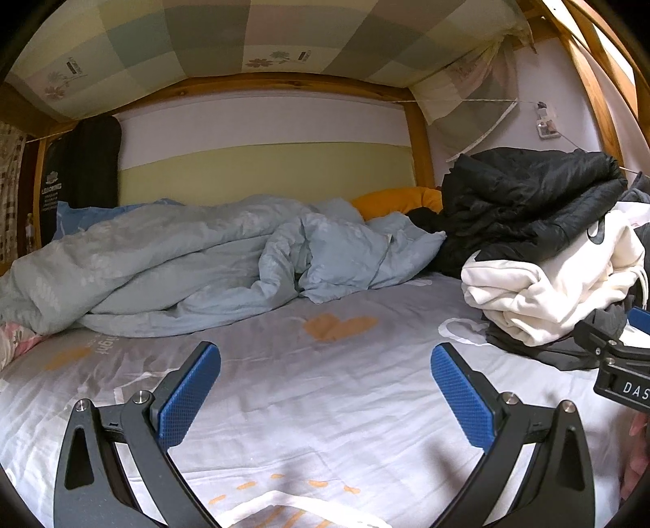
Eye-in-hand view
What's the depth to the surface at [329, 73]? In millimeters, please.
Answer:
857 mm
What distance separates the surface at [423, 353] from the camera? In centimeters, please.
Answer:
30.3 cm
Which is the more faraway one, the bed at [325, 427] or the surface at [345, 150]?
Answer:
The surface at [345, 150]
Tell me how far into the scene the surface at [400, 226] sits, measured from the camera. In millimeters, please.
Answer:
812 mm
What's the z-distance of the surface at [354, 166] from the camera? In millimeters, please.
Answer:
1103 mm
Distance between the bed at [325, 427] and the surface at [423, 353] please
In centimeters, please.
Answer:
16.9 cm
